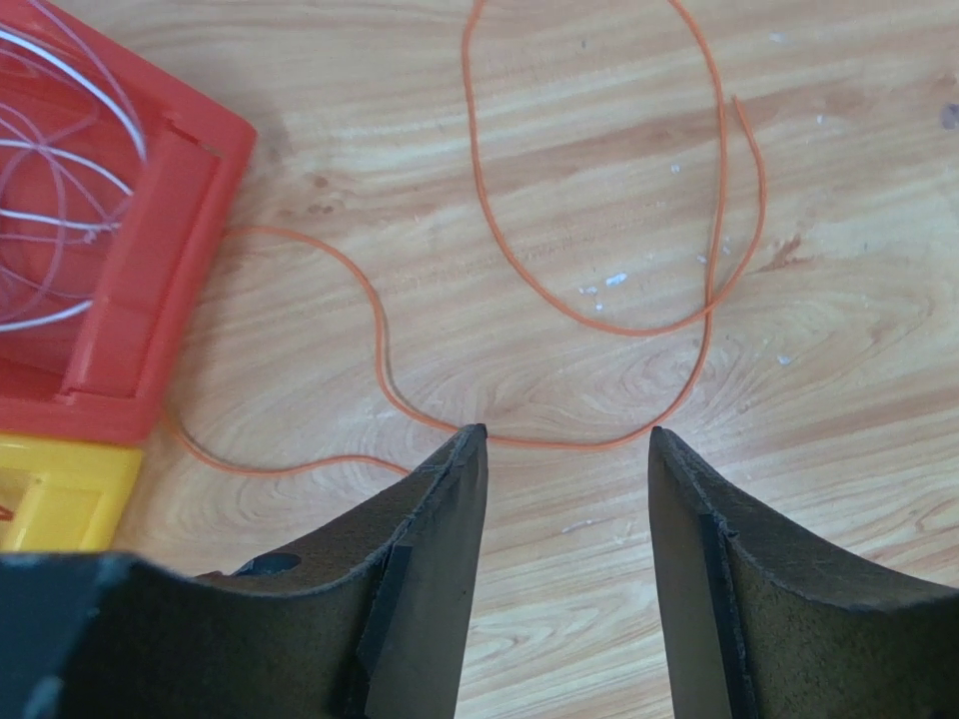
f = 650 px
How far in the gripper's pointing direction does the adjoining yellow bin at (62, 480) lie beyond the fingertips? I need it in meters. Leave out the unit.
0.021
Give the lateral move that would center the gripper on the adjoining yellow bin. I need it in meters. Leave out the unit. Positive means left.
0.163
